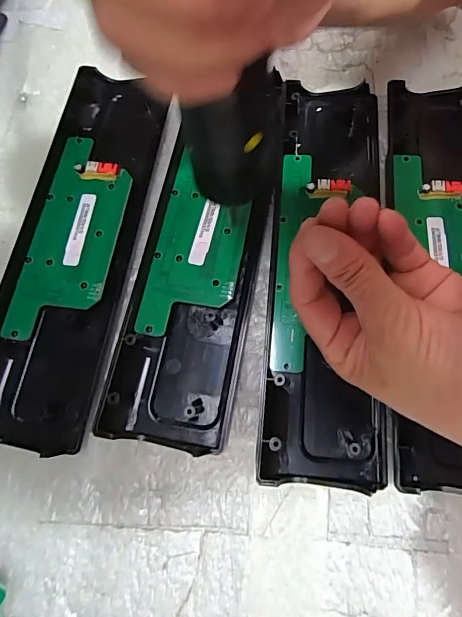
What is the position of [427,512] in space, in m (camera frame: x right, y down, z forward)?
(0.104, 0.101, 0.231)

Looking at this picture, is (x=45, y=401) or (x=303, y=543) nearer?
(x=303, y=543)

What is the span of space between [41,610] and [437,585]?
0.198 metres

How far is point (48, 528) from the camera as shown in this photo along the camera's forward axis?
259 mm

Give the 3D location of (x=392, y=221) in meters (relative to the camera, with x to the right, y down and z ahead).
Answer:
(0.065, -0.036, 0.155)

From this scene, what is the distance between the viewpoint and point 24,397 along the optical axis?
0.266 meters

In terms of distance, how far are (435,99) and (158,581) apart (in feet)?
1.095

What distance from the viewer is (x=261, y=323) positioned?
0.843ft

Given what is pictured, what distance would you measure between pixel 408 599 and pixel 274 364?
0.417ft

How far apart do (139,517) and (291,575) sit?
8.4 centimetres

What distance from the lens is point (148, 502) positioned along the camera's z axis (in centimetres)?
25.3

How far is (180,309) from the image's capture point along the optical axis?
0.854 feet

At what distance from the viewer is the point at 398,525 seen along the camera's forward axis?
0.233 metres

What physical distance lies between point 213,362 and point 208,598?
0.111 m

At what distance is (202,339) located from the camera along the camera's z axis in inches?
10.21

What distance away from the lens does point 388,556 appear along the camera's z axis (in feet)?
0.762

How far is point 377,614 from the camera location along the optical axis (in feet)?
0.750

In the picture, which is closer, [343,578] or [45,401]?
[343,578]

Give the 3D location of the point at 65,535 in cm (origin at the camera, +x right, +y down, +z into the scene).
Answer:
(-8.4, 11.3, 25.7)

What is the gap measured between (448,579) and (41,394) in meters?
0.236
